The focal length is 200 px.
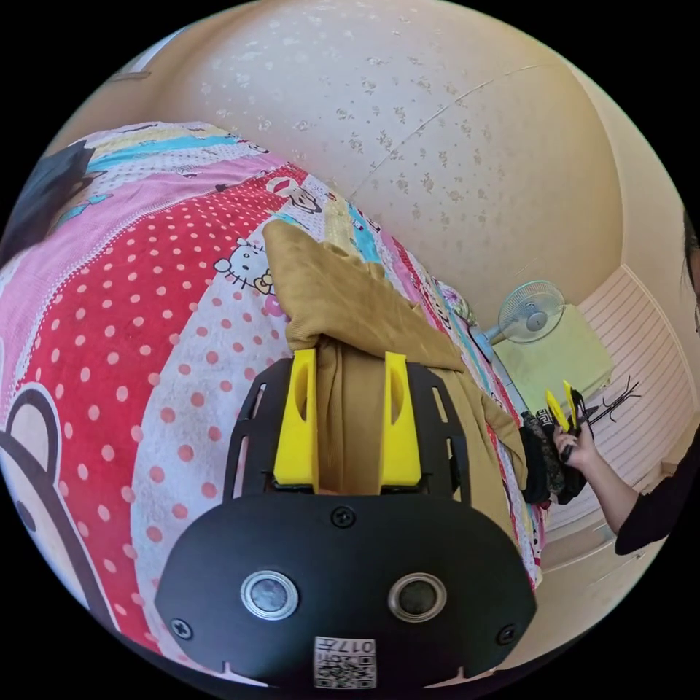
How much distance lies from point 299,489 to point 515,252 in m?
1.642

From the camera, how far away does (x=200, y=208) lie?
16.5cm

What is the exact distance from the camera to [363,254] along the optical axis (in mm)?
468

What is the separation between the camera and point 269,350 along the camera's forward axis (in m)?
0.147

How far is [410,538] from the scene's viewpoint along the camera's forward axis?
0.132 ft

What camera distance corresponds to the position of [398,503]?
4.9 cm

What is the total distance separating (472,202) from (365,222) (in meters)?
0.648

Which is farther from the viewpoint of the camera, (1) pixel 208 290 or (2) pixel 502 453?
(2) pixel 502 453

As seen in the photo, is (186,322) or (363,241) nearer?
(186,322)

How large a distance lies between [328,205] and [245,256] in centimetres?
50.5

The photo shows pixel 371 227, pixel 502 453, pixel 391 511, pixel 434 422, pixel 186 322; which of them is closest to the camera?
pixel 391 511

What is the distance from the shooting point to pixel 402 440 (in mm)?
75

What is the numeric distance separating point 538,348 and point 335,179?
2.080 meters

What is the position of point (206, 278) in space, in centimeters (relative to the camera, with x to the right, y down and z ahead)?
(-11.8, -6.4, 13.3)

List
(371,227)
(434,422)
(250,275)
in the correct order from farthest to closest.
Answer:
(371,227), (250,275), (434,422)

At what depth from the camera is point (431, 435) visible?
7.6cm

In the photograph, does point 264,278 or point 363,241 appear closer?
point 264,278

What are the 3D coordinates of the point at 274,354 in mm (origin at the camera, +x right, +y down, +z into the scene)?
(-59, -3, 149)

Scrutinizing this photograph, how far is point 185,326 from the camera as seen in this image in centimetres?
10.7

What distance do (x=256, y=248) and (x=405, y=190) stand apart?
0.950 m

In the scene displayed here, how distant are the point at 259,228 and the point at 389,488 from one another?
296 millimetres

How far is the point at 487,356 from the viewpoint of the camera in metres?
1.016

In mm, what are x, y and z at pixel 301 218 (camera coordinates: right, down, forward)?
(-101, -273, 341)
